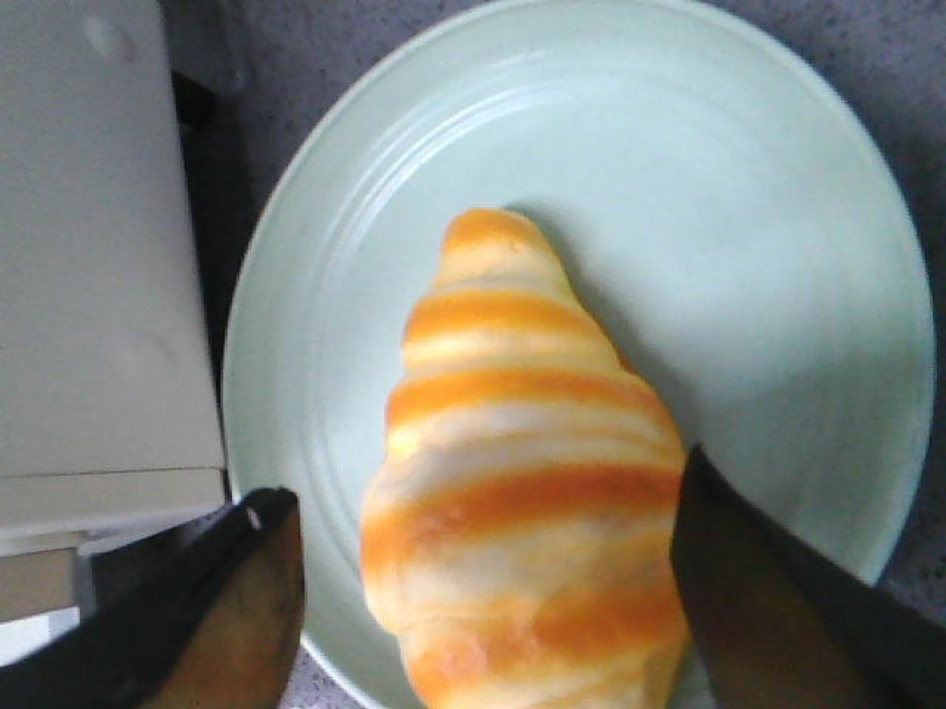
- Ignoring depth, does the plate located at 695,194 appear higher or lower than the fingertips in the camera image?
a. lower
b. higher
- b.
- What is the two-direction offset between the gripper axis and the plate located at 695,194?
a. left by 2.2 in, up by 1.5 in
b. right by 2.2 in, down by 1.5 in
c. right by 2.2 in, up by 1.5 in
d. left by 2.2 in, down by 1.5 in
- c.
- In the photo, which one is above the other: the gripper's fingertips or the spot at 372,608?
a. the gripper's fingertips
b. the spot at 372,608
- a.
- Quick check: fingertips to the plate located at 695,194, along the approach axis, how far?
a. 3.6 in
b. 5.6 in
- a.
